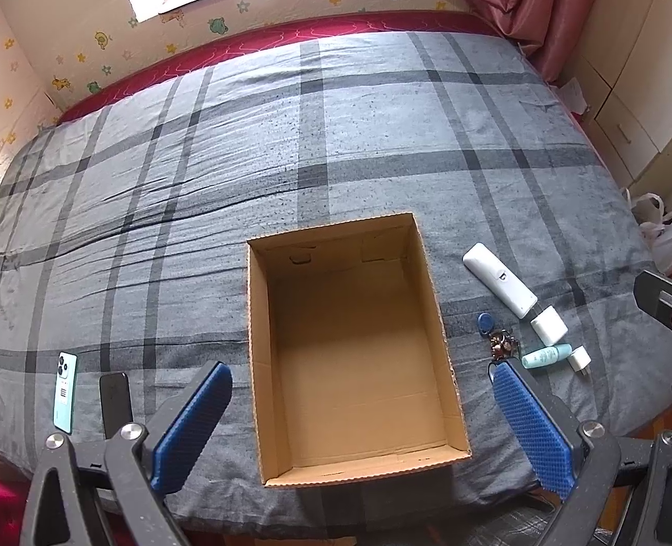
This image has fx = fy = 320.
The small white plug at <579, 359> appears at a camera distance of 36 centimetres.
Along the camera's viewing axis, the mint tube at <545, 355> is 37 centimetres out.
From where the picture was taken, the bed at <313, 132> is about 62 centimetres away.
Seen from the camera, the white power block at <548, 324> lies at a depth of 39 centimetres.
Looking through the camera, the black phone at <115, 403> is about 42 centimetres away.
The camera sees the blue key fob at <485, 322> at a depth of 42 centimetres.
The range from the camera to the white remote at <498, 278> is 44 centimetres.
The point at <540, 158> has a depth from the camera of 53 centimetres.
